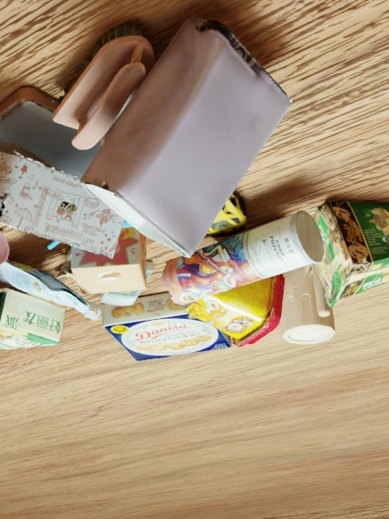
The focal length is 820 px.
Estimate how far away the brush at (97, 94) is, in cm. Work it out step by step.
Opposite edges: (144, 34), (71, 144)
Physical size across the view ≈ 13.4 cm
Apparent size = √((144 − 71)² + (144 − 34)²) = 132 px
Distance from the camera = focal length × physical size / apparent size = 820 × 13.4 / 132 = 83.2 cm
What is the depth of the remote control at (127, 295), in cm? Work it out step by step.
Opposite edges: (101, 302), (153, 262)
Physical size across the view ≈ 10.3 cm
Apparent size = √((153 − 101)² + (302 − 262)²) = 66 px
Distance from the camera = focal length × physical size / apparent size = 820 × 10.3 / 66 = 128.0 cm
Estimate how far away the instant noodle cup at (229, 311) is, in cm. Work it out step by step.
Opposite edges: (188, 312), (284, 282)
Physical size across the view ≈ 15.3 cm
Apparent size = √((284 − 188)² + (312 − 282)²) = 101 px
Distance from the camera = focal length × physical size / apparent size = 820 × 15.3 / 101 = 124.2 cm
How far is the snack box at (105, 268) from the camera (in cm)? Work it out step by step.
Opposite edges: (68, 260), (146, 260)
Physical size across the view ≈ 10.7 cm
Apparent size = 146 − 68 = 78 px
Distance from the camera = focal length × physical size / apparent size = 820 × 10.7 / 78 = 112.5 cm
